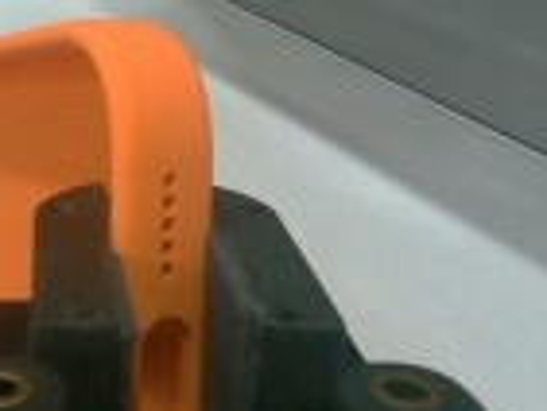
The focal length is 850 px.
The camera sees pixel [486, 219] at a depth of 235 mm.
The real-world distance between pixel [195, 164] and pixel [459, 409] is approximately 35 mm.
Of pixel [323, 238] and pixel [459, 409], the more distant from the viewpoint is pixel [323, 238].
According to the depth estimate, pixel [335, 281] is 235 mm from the camera.
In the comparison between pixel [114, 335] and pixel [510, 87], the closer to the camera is pixel [114, 335].
